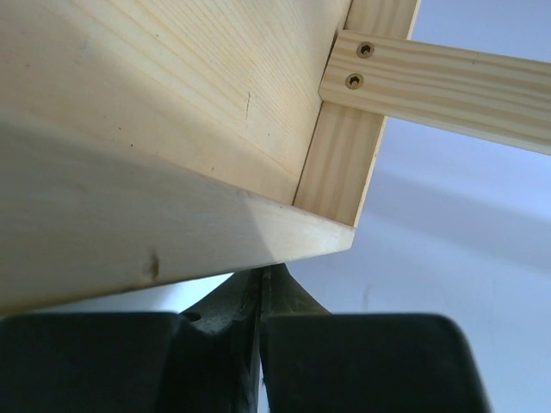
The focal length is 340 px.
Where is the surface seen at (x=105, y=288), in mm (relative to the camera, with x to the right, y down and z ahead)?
(-25, 12, 49)

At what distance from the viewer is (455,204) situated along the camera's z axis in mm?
334

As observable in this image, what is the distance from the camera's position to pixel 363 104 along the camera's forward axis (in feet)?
0.597

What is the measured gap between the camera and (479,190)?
0.338 m

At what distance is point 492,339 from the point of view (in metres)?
0.275

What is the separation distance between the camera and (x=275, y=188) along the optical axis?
0.186m

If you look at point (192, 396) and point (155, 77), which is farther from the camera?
point (155, 77)

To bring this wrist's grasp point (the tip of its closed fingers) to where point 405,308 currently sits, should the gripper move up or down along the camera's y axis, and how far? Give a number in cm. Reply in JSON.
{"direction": "down", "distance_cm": 6.9}

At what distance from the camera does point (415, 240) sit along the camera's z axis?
0.323m

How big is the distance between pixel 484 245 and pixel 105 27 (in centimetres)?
33.8

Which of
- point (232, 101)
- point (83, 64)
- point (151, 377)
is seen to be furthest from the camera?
point (232, 101)

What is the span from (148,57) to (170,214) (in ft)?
0.160

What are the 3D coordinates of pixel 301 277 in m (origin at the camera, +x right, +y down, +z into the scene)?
(0.024, 0.066, 0.329)

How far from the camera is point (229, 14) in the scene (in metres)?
0.107

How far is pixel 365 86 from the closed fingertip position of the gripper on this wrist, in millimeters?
104

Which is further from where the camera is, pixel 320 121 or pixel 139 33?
pixel 320 121

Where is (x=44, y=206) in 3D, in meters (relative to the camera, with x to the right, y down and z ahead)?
(-0.027, 0.000, 0.039)

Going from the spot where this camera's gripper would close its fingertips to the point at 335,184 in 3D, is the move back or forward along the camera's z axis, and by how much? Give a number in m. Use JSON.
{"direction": "forward", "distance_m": 0.056}

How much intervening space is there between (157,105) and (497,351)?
12.21 inches

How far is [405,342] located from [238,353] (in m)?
0.028

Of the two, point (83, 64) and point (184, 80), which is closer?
point (83, 64)

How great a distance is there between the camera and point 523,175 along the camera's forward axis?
0.338 meters

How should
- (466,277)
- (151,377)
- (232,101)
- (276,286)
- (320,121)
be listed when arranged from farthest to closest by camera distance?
(466,277)
(320,121)
(232,101)
(276,286)
(151,377)

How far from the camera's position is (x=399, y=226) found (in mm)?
332

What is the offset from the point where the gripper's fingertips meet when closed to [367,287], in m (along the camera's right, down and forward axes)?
(0.088, 0.053, 0.163)

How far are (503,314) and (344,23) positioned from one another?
0.262 meters

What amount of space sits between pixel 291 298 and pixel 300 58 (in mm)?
122
